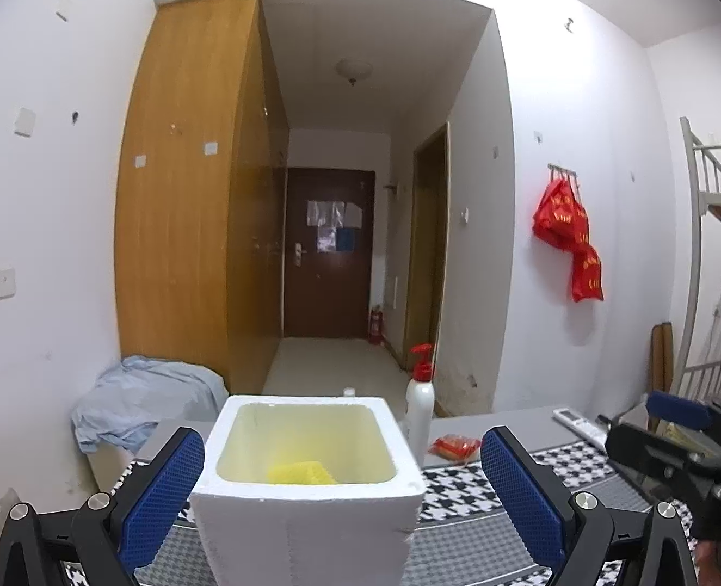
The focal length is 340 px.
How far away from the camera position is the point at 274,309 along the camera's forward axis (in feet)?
10.455

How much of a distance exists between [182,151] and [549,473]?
5.335ft

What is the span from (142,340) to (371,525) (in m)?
1.555

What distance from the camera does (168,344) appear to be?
1.373m

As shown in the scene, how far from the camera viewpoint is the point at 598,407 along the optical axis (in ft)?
5.350

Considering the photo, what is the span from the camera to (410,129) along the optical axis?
9.973ft

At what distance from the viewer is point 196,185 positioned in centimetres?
130.2

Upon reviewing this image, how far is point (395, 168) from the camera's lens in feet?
11.915

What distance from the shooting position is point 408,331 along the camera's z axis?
3037 millimetres

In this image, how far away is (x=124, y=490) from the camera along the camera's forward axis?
2.36 inches

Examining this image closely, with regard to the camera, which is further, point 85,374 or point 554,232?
point 554,232

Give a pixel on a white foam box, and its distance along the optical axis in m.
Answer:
(309, 524), 0.195 m

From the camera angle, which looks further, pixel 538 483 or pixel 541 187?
pixel 541 187

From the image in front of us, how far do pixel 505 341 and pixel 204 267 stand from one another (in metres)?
1.411

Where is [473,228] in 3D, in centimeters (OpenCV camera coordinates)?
(64.9, -37.8, 183.1)

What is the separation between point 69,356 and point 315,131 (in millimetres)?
3646

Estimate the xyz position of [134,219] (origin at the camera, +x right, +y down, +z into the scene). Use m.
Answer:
(-1.034, -0.373, 1.271)

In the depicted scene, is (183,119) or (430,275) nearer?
(183,119)
